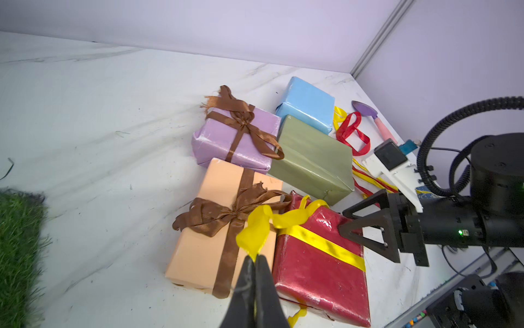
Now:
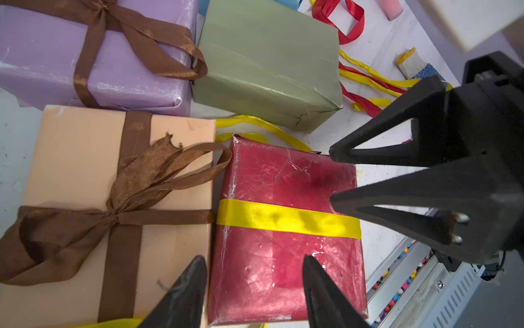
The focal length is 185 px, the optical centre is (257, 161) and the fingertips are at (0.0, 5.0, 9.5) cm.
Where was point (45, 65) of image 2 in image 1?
[220, 142]
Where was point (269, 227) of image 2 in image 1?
[309, 243]
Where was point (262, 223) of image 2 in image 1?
[305, 239]
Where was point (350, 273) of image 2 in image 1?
[357, 290]
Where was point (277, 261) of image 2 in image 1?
[312, 264]
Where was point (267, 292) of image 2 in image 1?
[306, 279]
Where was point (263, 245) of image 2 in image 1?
[305, 252]
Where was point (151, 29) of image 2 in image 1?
[262, 134]
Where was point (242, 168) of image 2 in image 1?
[296, 208]
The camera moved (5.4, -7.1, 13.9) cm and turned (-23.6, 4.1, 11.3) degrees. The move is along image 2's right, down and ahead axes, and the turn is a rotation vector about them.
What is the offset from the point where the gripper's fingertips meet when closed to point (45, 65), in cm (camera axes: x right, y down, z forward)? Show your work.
In image 1: (220, 142)
Lens distortion: small
With the camera's turn undone = (220, 142) rotated by (23.6, -4.1, -11.3) degrees = (188, 67)
Parallax in x = 188 − 45 = 143 px
Pixels from centre = 188 − 257 = -69 px
Depth = (focal length × move right − pixels from centre × move ahead) ÷ parallax = (185 × 5.4 − (-69) × 13.9) ÷ 143 = (999 − (-959.1)) ÷ 143 = 1958.1 ÷ 143 = 13.7 cm
Right of the camera ≈ -15.9 cm
Down from the camera ≈ -6.7 cm
From the fingertips = (right, down, depth) − fingertips = (-15.9, -6.7, 13.7) − (0.0, 5.0, 9.5) = (-15.9, -11.7, 4.2) cm
If I closed now, would that point be between the fingertips? no
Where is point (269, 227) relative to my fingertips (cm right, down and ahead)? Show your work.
In image 1: (309, 243)
Lens distortion: small
With the camera's turn undone = (309, 243) rotated by (23.6, -4.1, -11.3) degrees = (298, 153)
Parallax in y = 153 − 227 = -74 px
Pixels from centre = 153 − 161 = -8 px
Depth = (focal length × move down − pixels from centre × move ahead) ÷ parallax = (185 × (-7.1) − (-8) × 13.9) ÷ (-74) = (-1313.5 − (-111.2)) ÷ (-74) = -1202.3 ÷ (-74) = 16.2 cm
Right of the camera ≈ 1.0 cm
Down from the camera ≈ 5.4 cm
From the fingertips = (right, down, depth) − fingertips = (1.0, 5.4, 16.2) − (0.0, 5.0, 9.5) = (1.0, 0.4, 6.7) cm
If I closed now, would that point be between the fingertips? no
